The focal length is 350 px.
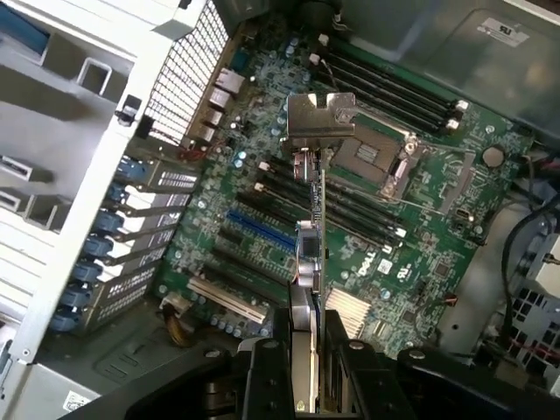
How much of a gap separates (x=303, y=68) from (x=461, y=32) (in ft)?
0.477

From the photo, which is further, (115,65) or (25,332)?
(115,65)

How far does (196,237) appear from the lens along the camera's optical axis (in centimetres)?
36.1

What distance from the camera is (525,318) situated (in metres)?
0.322

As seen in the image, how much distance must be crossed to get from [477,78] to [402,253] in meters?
0.173

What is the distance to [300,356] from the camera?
128 millimetres

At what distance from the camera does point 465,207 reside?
0.340m

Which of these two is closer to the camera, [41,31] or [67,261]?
[67,261]

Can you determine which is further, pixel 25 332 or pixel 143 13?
pixel 143 13

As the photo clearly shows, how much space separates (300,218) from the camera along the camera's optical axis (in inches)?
13.84

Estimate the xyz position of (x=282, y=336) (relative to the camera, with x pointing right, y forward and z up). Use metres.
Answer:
(0.001, 0.119, -0.042)

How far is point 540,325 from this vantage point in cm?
30.2

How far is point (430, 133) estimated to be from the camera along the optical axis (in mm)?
338

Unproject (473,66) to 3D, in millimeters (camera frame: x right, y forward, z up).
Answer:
(163, 286, 123)

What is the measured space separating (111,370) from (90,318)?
0.139ft

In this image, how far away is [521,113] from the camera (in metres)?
0.316

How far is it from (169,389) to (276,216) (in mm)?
269
